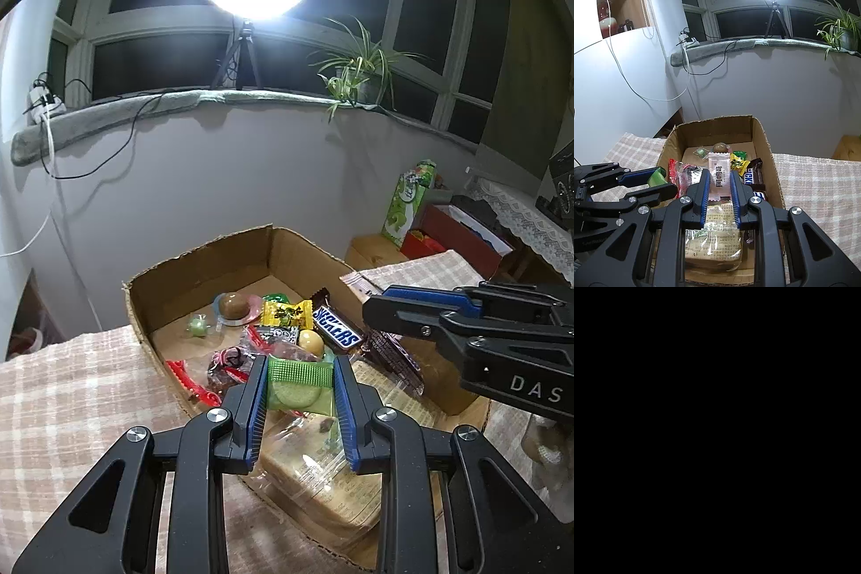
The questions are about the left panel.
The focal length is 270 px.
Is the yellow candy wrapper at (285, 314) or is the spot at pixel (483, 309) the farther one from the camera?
The yellow candy wrapper at (285, 314), it's more distant.
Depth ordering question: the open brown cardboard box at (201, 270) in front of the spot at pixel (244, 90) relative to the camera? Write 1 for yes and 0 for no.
1
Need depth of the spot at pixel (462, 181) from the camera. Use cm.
About 98.7 cm.
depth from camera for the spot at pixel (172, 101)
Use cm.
It's roughly 41.3 cm from the lens.
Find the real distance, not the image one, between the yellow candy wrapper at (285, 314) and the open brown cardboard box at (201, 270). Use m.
It's about 0.088 m.
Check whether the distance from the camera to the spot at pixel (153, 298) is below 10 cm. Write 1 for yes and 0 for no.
0
